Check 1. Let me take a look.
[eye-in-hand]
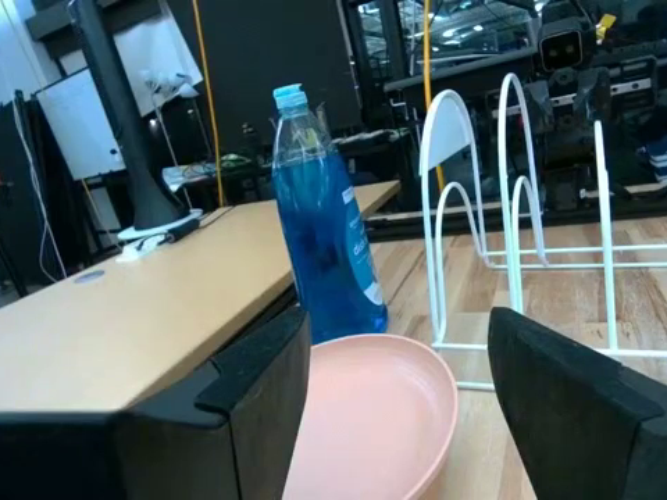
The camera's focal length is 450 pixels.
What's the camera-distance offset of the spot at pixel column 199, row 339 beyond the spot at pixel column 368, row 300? 12.6 cm
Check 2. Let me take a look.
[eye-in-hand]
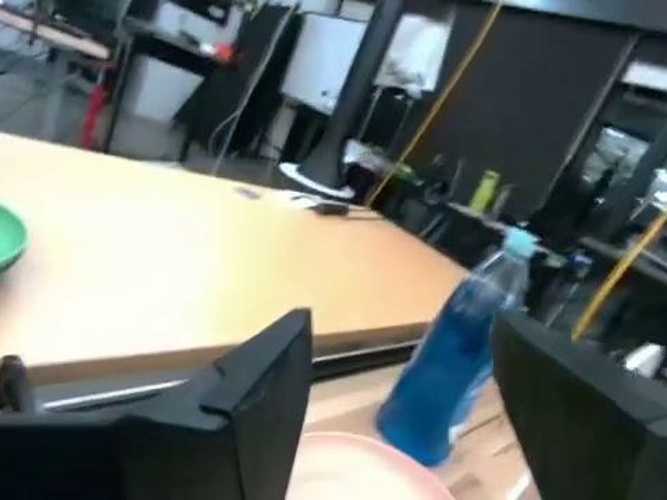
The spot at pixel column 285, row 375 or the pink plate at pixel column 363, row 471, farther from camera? The pink plate at pixel column 363, row 471
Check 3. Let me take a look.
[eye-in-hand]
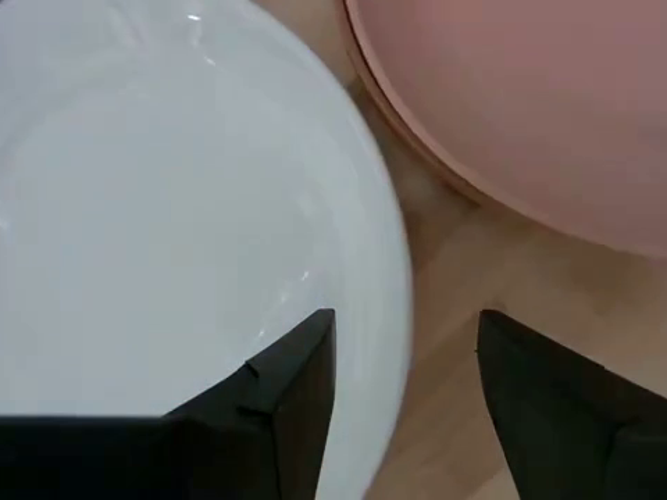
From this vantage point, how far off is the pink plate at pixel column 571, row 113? 14.4 cm
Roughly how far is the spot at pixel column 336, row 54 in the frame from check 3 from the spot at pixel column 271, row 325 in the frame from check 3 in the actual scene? 10.3 cm
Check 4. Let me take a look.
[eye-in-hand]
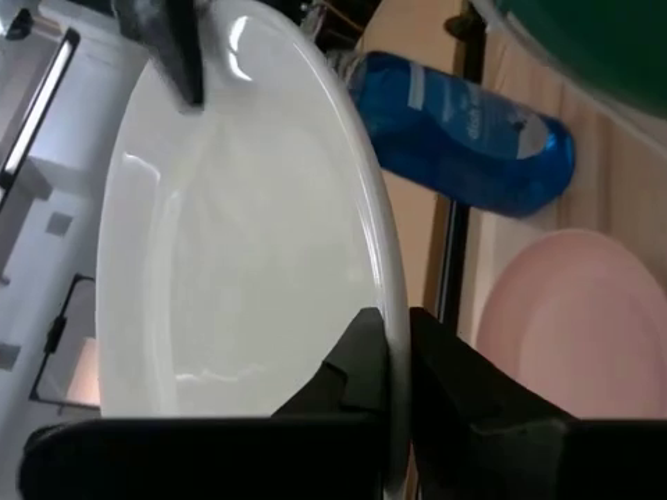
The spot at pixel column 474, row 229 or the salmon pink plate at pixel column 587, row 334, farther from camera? The spot at pixel column 474, row 229
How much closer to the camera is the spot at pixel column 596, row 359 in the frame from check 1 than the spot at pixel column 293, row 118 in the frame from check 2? 453.2 cm
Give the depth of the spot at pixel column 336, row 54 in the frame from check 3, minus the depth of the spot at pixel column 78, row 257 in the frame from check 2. -48.7 cm
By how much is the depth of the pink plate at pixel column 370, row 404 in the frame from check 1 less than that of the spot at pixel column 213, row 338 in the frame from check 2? 21.2 cm
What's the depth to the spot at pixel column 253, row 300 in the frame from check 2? 72.4 cm
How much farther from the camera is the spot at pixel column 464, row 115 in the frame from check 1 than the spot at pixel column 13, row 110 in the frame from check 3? 31.4 cm
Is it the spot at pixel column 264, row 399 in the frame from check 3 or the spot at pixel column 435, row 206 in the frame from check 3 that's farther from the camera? The spot at pixel column 435, row 206 in the frame from check 3
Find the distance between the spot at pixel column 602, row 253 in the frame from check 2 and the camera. 105.1 cm
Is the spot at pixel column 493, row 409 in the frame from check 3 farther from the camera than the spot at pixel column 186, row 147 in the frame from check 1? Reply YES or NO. NO
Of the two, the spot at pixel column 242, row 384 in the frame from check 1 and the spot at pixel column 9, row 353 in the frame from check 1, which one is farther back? The spot at pixel column 9, row 353 in the frame from check 1
